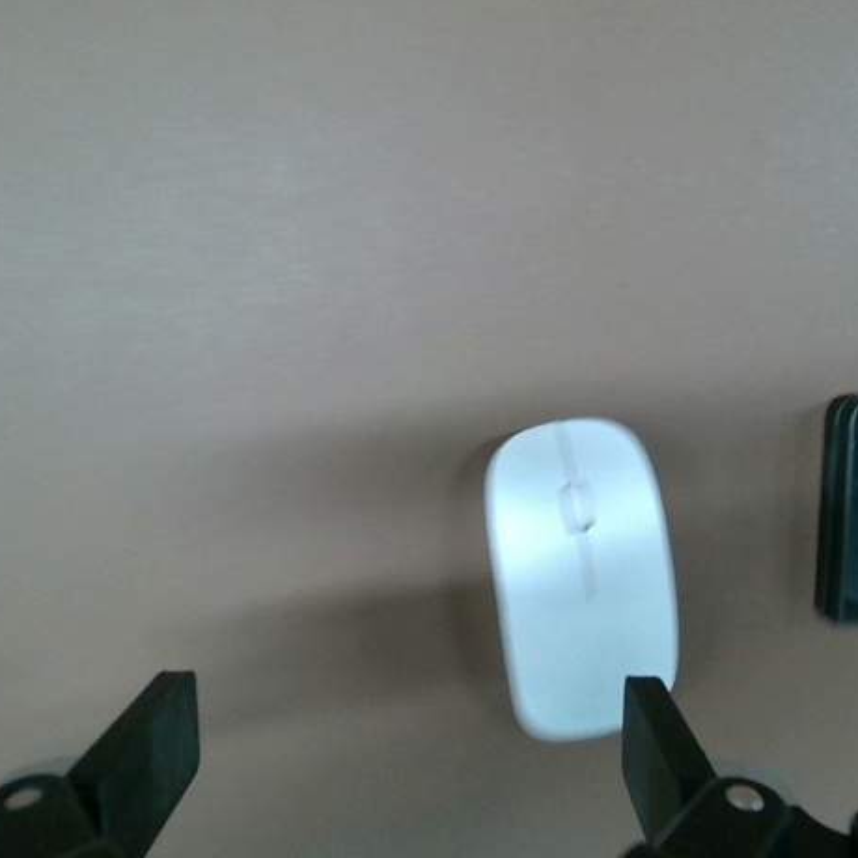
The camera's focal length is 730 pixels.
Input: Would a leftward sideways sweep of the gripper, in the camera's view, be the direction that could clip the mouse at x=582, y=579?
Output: no
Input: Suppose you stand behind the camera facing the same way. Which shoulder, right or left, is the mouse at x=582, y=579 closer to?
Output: right
